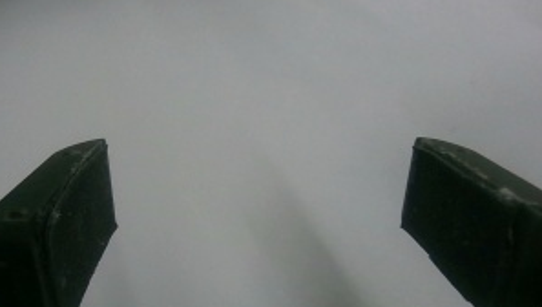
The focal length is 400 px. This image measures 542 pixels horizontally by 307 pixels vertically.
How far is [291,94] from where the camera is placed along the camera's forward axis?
204mm

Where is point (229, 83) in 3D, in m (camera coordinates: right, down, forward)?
(-0.023, -0.038, 0.215)

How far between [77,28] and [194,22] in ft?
0.289

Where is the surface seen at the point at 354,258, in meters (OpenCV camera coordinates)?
(0.031, 0.040, 0.151)

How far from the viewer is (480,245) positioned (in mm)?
80

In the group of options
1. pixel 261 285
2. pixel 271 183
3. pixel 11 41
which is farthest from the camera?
pixel 11 41

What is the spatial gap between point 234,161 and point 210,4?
0.416ft

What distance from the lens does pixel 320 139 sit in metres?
0.186

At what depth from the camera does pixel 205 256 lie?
0.520ft

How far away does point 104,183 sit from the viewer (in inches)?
3.71

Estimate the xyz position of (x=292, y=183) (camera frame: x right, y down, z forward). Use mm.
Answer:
(9, 13, 174)

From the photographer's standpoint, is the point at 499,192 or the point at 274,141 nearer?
the point at 499,192

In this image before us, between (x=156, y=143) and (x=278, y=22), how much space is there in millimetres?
103

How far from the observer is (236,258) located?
15.7 centimetres

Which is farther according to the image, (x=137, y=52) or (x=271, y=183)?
(x=137, y=52)

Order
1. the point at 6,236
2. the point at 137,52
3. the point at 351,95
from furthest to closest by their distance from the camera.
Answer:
the point at 137,52 > the point at 351,95 > the point at 6,236

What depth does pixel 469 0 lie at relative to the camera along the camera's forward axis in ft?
0.743

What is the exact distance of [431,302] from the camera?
0.139 metres

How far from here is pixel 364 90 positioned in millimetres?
199

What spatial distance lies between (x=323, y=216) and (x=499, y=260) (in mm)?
89

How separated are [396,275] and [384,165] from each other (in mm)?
47

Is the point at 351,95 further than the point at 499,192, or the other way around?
the point at 351,95

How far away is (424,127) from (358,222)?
0.182ft
